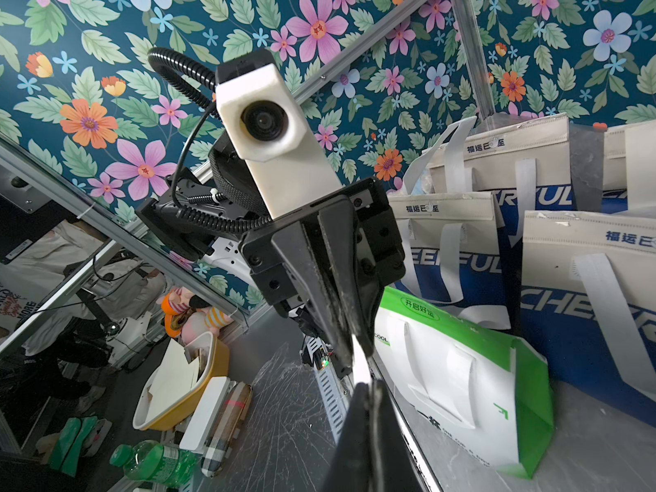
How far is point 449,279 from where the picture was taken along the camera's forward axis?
34.3 cm

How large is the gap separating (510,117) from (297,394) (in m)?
0.938

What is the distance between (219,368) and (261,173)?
755 millimetres

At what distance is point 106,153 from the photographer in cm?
65.0

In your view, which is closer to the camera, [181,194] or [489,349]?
[489,349]

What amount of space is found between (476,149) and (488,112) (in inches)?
24.79

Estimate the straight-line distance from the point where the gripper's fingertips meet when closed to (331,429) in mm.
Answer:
514

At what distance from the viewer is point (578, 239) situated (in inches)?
9.37

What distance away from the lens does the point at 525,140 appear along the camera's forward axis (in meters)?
0.332

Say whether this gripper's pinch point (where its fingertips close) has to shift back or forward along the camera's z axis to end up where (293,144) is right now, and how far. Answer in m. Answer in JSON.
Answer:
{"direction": "forward", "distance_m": 0.054}

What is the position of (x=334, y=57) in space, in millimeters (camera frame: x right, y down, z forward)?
(20, -424, 657)

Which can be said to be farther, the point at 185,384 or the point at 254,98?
the point at 185,384

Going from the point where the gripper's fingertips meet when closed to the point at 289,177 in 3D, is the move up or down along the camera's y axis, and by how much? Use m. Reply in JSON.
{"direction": "up", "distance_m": 0.089}

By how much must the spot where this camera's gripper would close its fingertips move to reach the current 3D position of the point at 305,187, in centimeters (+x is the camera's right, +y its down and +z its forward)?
(-2.6, -8.4, 8.7)

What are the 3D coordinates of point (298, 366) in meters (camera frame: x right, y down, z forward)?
(-0.065, 0.268, 0.680)

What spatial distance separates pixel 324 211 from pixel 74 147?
0.713 metres

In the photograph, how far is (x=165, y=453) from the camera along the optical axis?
64.8 centimetres

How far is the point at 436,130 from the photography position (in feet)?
2.752

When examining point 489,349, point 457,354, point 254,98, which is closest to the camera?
point 254,98

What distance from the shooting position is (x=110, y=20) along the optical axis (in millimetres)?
557

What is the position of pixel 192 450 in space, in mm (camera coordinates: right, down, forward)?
(-290, 415, 653)

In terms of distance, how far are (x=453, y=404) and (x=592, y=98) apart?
731 mm

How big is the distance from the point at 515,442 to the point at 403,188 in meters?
0.306

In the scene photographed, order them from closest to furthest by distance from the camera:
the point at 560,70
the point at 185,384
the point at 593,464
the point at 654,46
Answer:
the point at 593,464, the point at 654,46, the point at 560,70, the point at 185,384

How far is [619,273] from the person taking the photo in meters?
0.226

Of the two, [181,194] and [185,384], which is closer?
[181,194]

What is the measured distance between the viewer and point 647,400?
0.245m
